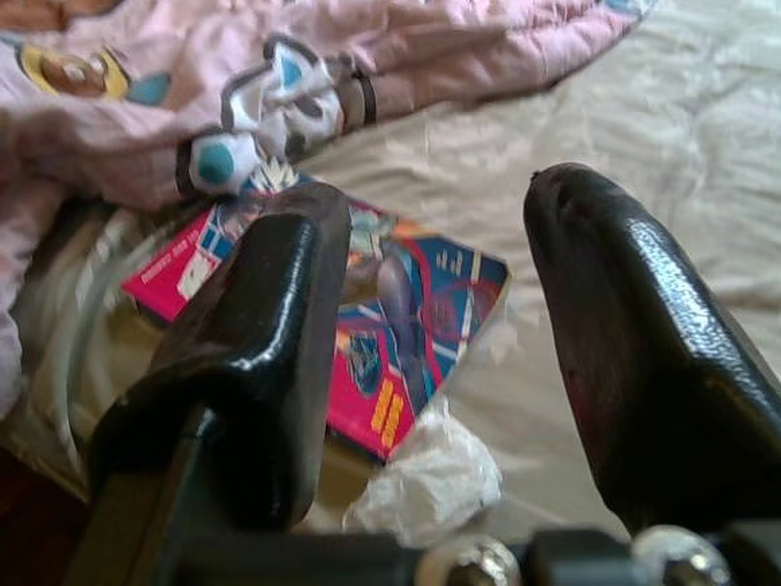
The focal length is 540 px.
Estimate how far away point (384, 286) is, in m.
0.356
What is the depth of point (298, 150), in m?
0.444
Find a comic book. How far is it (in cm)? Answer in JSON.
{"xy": [420, 293], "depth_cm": 35.3}
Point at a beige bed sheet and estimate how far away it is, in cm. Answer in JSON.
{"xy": [722, 113], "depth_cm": 52.8}
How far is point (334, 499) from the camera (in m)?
0.287
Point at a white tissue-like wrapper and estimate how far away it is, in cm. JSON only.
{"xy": [440, 477], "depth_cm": 27.9}
